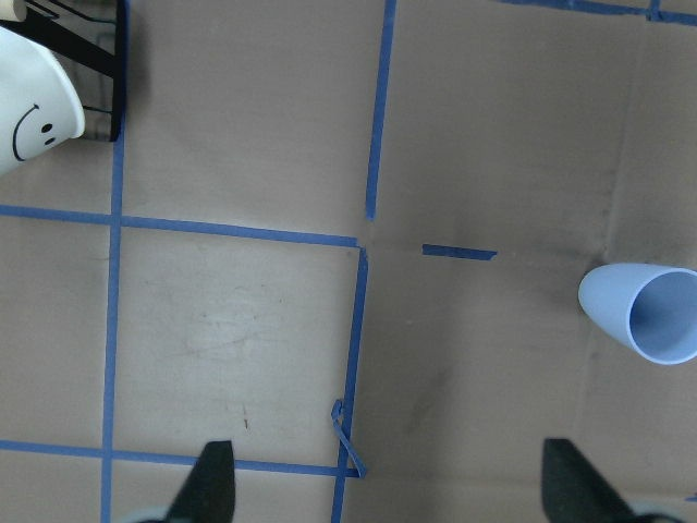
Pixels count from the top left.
**Question:** Could you estimate how far the point at (332,473) is from the camera? I need it in inches. No need to be exact.
**Answer:** 21 in

**Question:** how far the point at (4,227) from the point at (681,473)
I need it in inches. No need to be exact.
**Answer:** 29 in

**Question:** i need the depth for the point at (4,227)
I need it in inches. No need to be exact.
**Answer:** 19 in

**Question:** Estimate depth: the point at (681,473). I need it in inches. No need to be exact.
**Answer:** 21 in

**Question:** I'd like the distance from the camera to the point at (565,360). I need it in inches. No need to be exact.
**Answer:** 20 in

